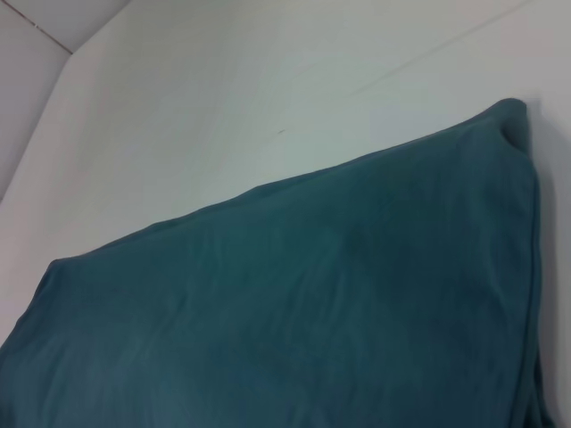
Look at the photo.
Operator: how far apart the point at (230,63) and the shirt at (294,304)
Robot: ~14 inches
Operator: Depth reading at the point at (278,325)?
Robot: ~14 inches
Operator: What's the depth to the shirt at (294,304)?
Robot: ~14 inches
